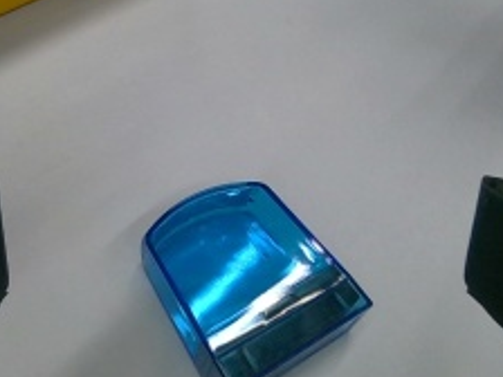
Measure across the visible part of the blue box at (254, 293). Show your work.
Physical span ≈ 5.8 cm
Edge pixels: (191, 198), (299, 360)
Span in the image = √((299 − 191)² + (360 − 198)²) = 195 px
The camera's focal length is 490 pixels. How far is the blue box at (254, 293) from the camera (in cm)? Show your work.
Depth = focal length × physical span / span in the image = 490 × 5.8 / 195 = 14.6 cm
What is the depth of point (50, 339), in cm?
14.5
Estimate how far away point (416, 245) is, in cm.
17.9
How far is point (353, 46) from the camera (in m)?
0.251
